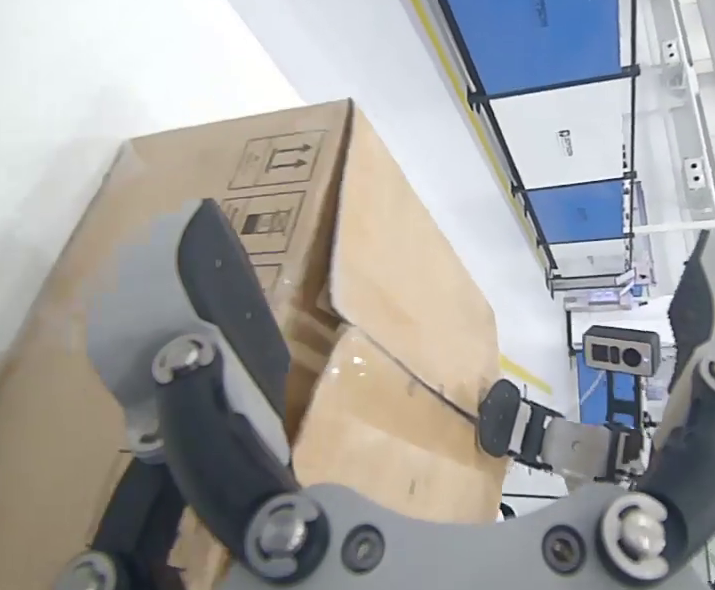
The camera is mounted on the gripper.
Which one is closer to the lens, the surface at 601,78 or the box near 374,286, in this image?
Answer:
That would be the box near 374,286.
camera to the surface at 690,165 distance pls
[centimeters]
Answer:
Roughly 548.2 cm.
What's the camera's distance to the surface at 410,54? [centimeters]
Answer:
Its depth is about 224.7 cm.
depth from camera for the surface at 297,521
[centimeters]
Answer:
Depth: 6.8 cm.
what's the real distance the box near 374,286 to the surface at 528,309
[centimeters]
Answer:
Straight line: 462.6 cm.
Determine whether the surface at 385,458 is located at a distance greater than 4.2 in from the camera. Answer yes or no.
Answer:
Yes
